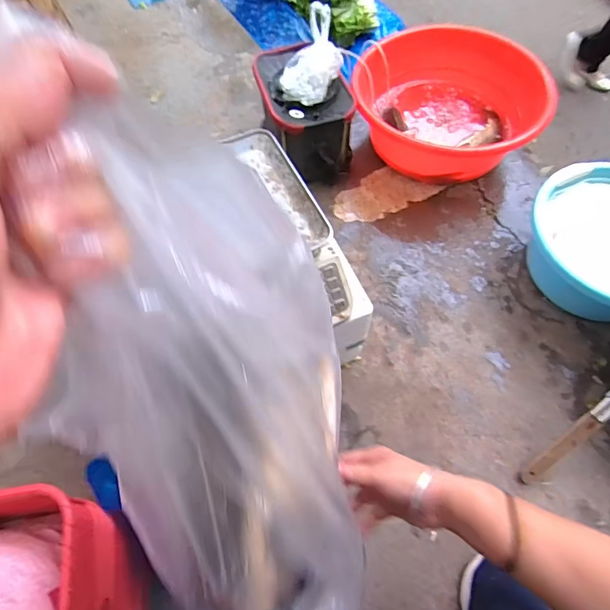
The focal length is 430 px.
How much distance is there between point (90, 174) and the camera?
0.128m

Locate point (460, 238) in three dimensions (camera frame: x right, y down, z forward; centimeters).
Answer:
(37.6, -16.1, 102.8)

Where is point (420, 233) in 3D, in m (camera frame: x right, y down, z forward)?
(0.280, -0.171, 1.028)

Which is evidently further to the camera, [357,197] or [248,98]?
[248,98]

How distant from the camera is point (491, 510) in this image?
1.172 feet

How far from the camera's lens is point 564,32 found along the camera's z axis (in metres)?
2.111

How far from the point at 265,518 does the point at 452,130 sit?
3.792 feet

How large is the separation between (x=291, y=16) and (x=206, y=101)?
48.1 cm

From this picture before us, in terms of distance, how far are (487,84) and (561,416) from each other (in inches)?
34.38

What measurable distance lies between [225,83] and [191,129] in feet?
0.661

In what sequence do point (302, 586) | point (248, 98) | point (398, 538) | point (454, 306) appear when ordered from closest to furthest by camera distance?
1. point (302, 586)
2. point (398, 538)
3. point (454, 306)
4. point (248, 98)

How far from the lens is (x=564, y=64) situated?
7.137 feet

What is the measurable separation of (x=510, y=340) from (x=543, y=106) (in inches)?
23.19

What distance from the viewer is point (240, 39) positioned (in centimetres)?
141.0

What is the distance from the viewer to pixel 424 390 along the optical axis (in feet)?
2.808

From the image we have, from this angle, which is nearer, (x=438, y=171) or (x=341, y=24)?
(x=438, y=171)

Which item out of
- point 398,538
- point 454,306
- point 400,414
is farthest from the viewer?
point 454,306

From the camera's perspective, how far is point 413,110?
119.7cm

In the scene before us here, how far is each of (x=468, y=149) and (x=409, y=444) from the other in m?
0.710

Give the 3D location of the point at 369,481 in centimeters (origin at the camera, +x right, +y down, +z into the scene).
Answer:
(6.2, 16.9, 40.8)

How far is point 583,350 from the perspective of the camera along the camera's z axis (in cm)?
89.0

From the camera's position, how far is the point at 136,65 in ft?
4.359

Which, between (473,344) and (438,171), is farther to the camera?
(438,171)
